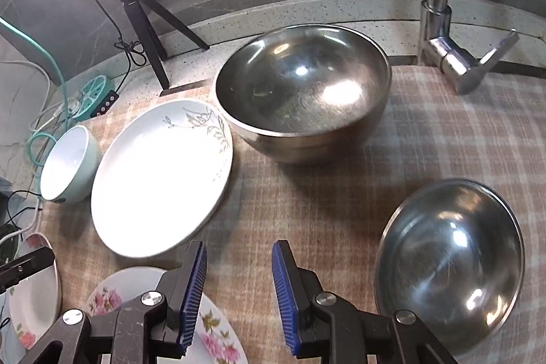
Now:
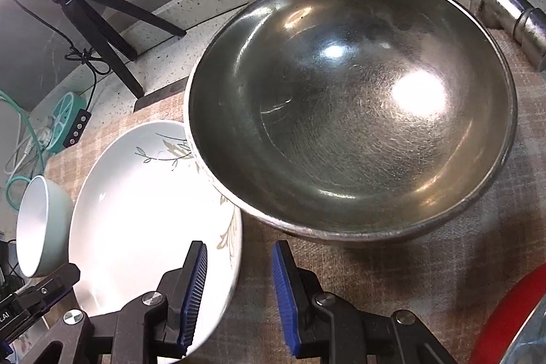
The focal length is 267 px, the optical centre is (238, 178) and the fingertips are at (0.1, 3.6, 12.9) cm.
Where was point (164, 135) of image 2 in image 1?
[188, 109]
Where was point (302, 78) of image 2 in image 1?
[281, 84]
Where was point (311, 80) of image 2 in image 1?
[286, 85]
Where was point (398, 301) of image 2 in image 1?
[325, 220]
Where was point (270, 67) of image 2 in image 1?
[263, 75]
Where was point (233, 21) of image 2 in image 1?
[248, 44]
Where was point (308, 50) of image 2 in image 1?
[287, 69]
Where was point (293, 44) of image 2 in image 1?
[279, 64]
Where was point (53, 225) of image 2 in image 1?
[85, 163]
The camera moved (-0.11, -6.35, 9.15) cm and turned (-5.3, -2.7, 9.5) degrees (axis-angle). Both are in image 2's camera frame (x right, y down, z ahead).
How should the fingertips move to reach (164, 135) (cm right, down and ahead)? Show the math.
Match in image 1: (188, 109)
Lens distortion: small
Without the rotation = (188, 109) rotated by (5.3, 2.7, -9.5) degrees = (187, 91)
Parallax in y = 91 - 135 = -44 px
Pixels from centre = 91 - 178 = -87 px
Depth = (focal length * move down - pixels from centre * move ahead) / parallax = (267 * (-6.35) - (-87) * 9.15) / (-44) = (-1695.45 - (-796.05)) / (-44) = -899.4 / (-44) = 20.4 cm
Right of the camera ≈ -5.9 cm
Down from the camera ≈ -3.4 cm
Offset = (right, down, depth) - fingertips = (-5.9, -3.4, 20.4) - (0.1, 3.6, 12.9) = (-6.0, -7.0, 7.5) cm
Would the fingertips close on that exact spot? no
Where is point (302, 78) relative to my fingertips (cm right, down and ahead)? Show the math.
Match in image 1: (281, 84)
Lens distortion: too large to triangulate
Estimated depth ≈ 13.4 cm
Right of the camera ≈ 3.4 cm
Down from the camera ≈ -5.4 cm
Offset = (right, down, depth) - fingertips = (3.4, -5.4, 13.4) - (0.1, 3.6, 12.9) = (3.3, -9.0, 0.5) cm
Would the fingertips close on that exact spot? no
